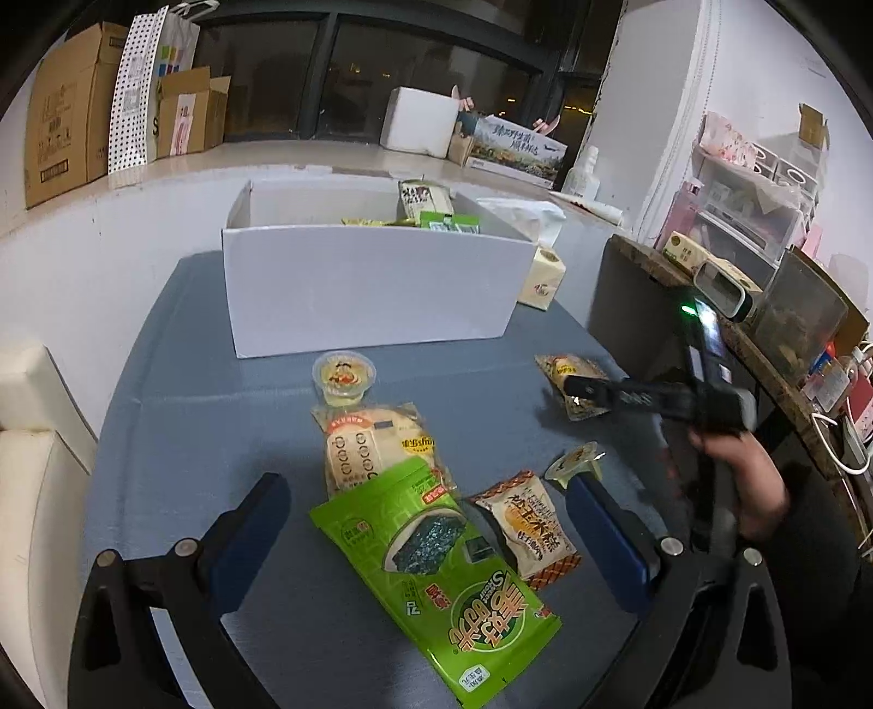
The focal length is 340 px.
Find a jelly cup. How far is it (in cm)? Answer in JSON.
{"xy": [345, 377], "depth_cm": 24.1}
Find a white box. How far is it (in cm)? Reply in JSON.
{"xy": [370, 283], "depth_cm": 26.8}
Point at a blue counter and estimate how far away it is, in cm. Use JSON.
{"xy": [181, 436], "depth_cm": 19.6}
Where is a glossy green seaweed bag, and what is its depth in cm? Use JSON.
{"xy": [436, 571], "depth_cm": 16.0}
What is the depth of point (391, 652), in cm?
13.6
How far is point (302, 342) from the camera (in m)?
0.282
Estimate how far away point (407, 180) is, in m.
0.393
